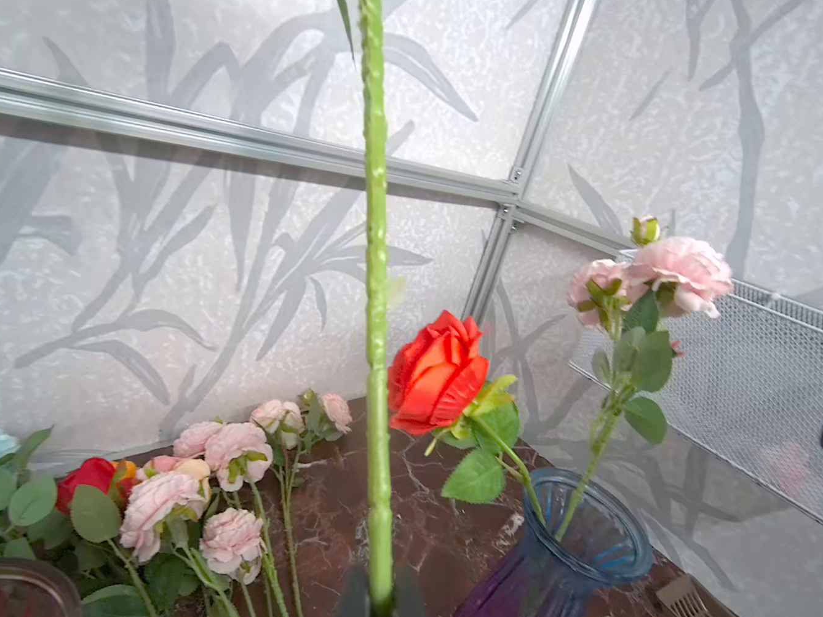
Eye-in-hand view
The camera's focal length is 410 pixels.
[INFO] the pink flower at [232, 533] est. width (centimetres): 6.2
